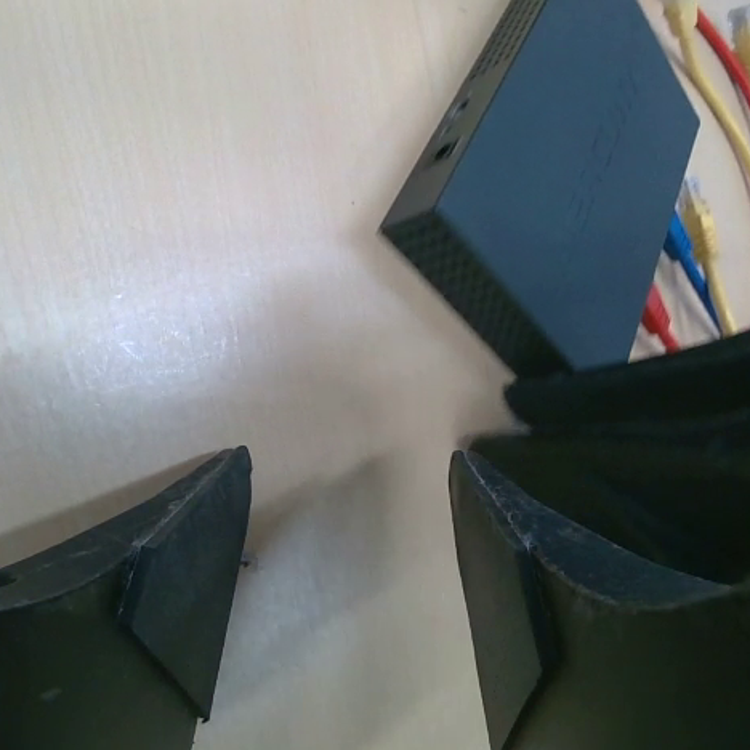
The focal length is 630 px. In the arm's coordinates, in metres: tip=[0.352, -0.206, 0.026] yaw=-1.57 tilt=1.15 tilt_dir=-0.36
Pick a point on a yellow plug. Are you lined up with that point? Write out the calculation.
Yellow plug: pixel (745, 39)
Going straight down, the gripper lands at: (301, 463)
Offset right in the image ≈ 0.308 m
Offset up in the image ≈ 0.258 m
Image right, in the arm's axes = (cos(yaw), sin(yaw)) = (cos(-1.57), sin(-1.57)) = (0.001, -1.000)
Image up, in the arm's axes = (-sin(yaw), cos(yaw)) = (1.000, 0.001)
Move = offset right * image right + offset up * image up = 0.308 * (0.001, -1.000) + 0.258 * (1.000, 0.001) = (0.258, -0.308) m
Goal = tip + move = (0.352, -0.206) + (0.258, -0.308) = (0.610, -0.514) m
Distance to move = sqrt(0.258^2 + (-0.308)^2) = 0.402 m
Lined up (within 0.02 m)? 0.402 >= 0.02, so no
